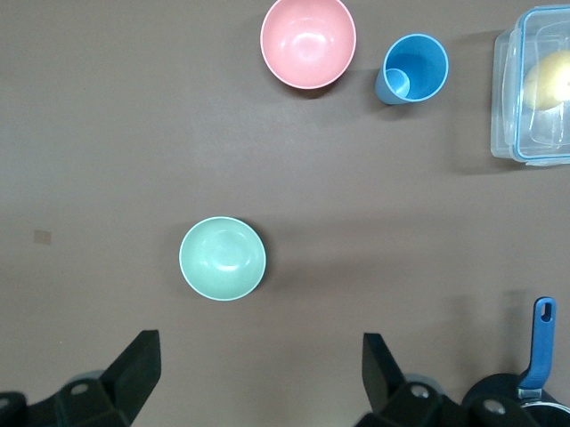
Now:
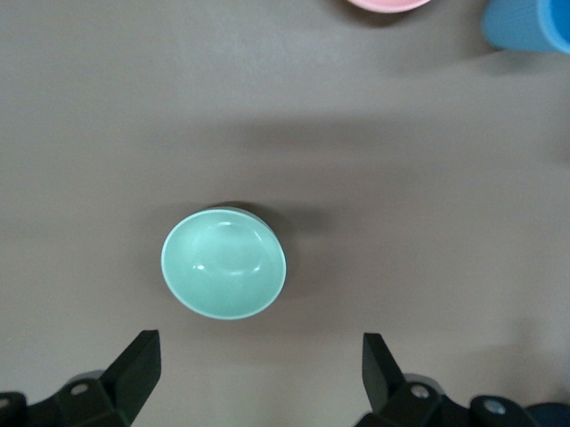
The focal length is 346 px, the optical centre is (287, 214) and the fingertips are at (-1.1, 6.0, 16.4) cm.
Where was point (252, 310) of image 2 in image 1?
[243, 293]
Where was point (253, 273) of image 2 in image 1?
[243, 265]
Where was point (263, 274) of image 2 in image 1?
[251, 266]
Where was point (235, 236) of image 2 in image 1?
[231, 239]
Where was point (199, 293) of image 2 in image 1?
[206, 282]
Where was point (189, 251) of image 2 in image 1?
[199, 251]
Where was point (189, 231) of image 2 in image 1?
[198, 236]
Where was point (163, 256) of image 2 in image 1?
[180, 254]
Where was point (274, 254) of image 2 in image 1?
[258, 250]
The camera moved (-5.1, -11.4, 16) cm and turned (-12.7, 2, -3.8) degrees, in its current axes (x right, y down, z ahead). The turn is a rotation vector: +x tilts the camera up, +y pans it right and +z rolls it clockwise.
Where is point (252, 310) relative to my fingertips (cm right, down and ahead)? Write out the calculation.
In image 1: (243, 293)
Lens distortion: small
With the camera's turn undone = (243, 293) rotated by (12.7, -2, 3.8) degrees = (229, 212)
Disparity in y = 212 - 310 = -98 px
Pixels from centre = 212 - 214 = -2 px
Depth = (focal length × move down - pixels from centre × move ahead) / disparity = (346 × (-11.4) - (-2) × 16) / (-98) = (-3944.4 - (-32)) / (-98) = -3912.4 / (-98) = 39.9 cm
Right of the camera = (x - centre x) × depth / focal length = (252 - 287) × 39.9 / 346 = -4.0 cm
Down from the camera = (y - centre y) × depth / focal length = (310 - 214) × 39.9 / 346 = 11.1 cm
Offset = (right, down, depth) - fingertips = (-4.0, 11.1, 39.9) - (-1.1, 6.0, 16.4) = (-2.9, 5.1, 23.5) cm
Between the fingers? no
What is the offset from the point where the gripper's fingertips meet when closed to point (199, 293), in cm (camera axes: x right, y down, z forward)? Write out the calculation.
In image 1: (206, 282)
Lens distortion: small
With the camera's turn undone = (206, 282) rotated by (12.7, -2, 3.8) degrees = (193, 199)
Disparity in y = 199 - 293 = -94 px
Pixels from centre = 199 - 214 = -15 px
Depth = (focal length × move down - pixels from centre × move ahead) / disparity = (346 × (-11.4) - (-15) × 16) / (-94) = (-3944.4 - (-240)) / (-94) = -3704.4 / (-94) = 39.4 cm
Right of the camera = (x - centre x) × depth / focal length = (199 - 287) × 39.4 / 346 = -10.0 cm
Down from the camera = (y - centre y) × depth / focal length = (293 - 214) × 39.4 / 346 = 9.0 cm
Offset = (right, down, depth) - fingertips = (-10.0, 9.0, 39.4) - (-1.1, 6.0, 16.4) = (-8.9, 3.0, 23.0) cm
Between the fingers? no
